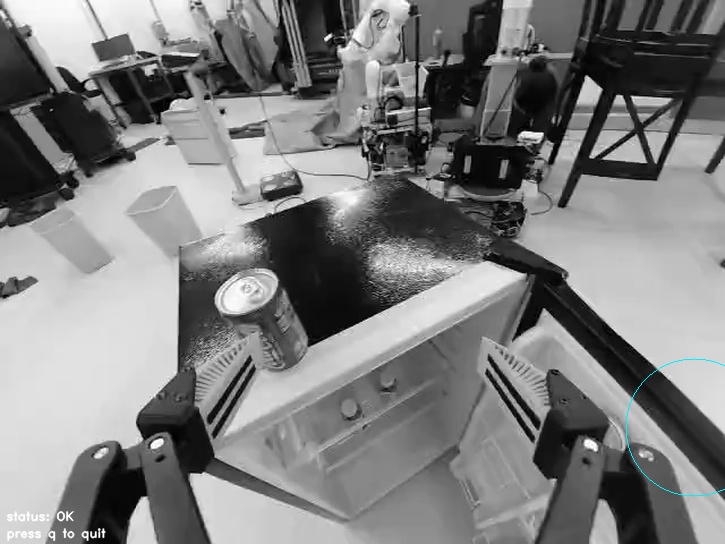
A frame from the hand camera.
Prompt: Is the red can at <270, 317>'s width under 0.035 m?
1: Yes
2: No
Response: 2

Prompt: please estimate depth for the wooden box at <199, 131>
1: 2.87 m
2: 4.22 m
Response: 1

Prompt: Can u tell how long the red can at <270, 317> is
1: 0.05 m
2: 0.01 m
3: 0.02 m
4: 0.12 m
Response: 4

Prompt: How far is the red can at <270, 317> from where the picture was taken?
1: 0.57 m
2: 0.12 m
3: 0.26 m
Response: 3

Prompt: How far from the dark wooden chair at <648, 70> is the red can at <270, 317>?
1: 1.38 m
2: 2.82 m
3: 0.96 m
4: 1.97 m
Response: 4

